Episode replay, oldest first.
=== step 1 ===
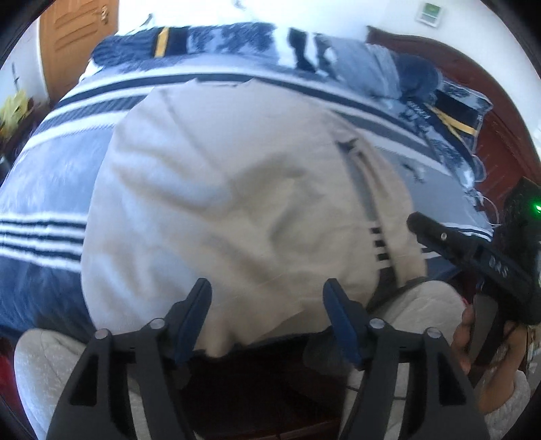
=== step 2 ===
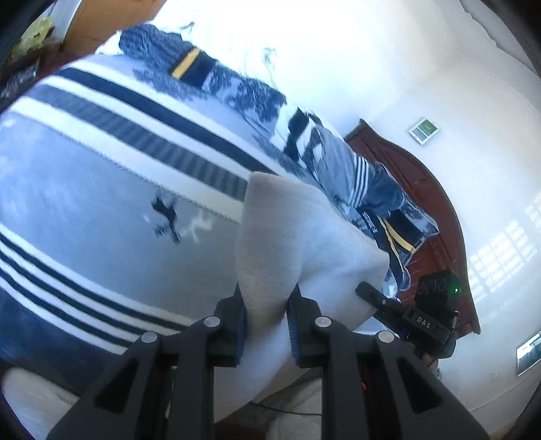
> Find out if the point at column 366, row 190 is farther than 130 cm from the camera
No.
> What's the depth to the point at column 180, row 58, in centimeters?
Around 62.5 cm.
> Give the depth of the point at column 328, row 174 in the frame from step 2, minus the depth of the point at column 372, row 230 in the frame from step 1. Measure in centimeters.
64.5 cm.
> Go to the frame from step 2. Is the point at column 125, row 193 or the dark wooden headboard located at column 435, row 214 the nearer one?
The point at column 125, row 193.
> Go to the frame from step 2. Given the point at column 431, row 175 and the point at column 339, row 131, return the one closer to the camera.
The point at column 431, row 175.
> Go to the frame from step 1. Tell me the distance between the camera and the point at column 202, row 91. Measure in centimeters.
Around 43.9 cm.
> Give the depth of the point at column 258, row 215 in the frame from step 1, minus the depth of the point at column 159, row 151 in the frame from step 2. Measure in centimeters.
-17.7 cm.
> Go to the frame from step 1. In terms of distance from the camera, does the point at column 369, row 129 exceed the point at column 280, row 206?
Yes.
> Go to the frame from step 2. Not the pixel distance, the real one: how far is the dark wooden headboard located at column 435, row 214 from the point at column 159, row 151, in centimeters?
Around 174.9 cm.
